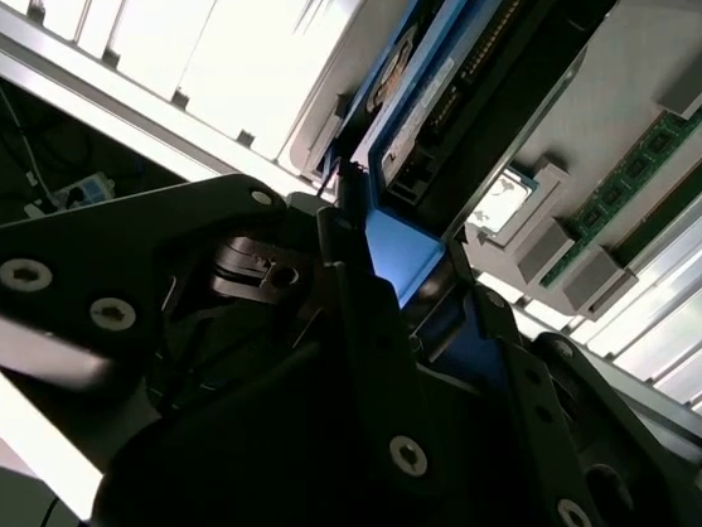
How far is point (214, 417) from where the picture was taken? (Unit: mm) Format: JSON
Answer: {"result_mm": 66}
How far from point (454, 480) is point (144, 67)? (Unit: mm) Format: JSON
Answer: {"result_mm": 255}
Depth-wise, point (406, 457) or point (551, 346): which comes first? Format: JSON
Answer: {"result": "point (406, 457)"}
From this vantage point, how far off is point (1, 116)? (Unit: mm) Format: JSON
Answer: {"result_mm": 1079}
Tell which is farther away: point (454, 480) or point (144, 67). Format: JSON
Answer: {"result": "point (144, 67)"}
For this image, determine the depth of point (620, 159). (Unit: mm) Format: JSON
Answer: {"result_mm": 263}
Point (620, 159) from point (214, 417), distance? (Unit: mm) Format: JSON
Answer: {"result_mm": 265}
